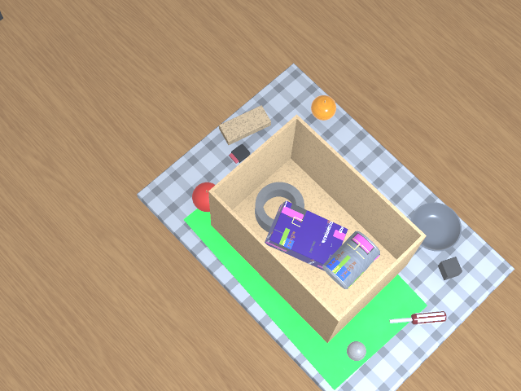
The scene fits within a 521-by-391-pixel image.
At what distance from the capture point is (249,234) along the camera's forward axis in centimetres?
179.0

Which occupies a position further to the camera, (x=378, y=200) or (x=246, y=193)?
(x=246, y=193)

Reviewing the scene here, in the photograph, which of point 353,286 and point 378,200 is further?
point 353,286

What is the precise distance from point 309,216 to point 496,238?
103.2 cm

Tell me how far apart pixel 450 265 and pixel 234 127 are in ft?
1.975

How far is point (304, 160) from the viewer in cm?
201.4

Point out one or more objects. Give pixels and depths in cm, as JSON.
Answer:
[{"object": "ball", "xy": [356, 351], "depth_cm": 187.7}, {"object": "can", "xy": [352, 260], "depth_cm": 183.2}]

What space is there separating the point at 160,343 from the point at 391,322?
88.5cm

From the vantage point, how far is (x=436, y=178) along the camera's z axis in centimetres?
278.6

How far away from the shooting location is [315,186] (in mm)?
2052

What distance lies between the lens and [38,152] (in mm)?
2779

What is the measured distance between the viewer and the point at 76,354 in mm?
2554

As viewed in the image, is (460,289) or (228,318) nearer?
(460,289)

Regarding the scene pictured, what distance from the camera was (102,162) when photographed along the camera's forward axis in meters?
2.773

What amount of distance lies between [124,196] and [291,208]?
967 mm

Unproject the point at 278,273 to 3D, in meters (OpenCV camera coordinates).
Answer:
(0.037, 0.164, 1.832)

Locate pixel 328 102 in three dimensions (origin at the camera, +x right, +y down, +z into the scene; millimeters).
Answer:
(163, -223, 2077)

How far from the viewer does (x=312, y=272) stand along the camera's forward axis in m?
1.978
